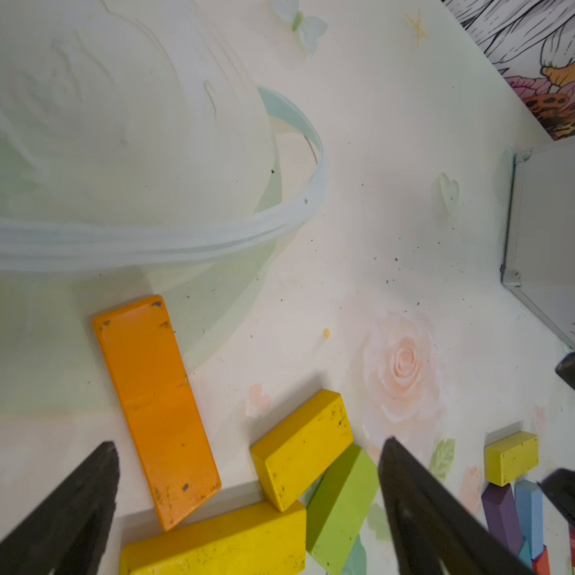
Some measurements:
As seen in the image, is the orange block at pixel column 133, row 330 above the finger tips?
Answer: Yes.
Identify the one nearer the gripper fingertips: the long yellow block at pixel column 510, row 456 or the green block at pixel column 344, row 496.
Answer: The green block.
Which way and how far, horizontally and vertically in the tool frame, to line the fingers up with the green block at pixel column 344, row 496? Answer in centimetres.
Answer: 5.6 cm right; 11.2 cm down.
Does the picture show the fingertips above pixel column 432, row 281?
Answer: No.
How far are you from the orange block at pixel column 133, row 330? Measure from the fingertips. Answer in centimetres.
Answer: Roughly 7.2 cm.
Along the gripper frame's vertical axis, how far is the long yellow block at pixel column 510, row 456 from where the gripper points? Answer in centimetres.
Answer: 19.8 cm down.
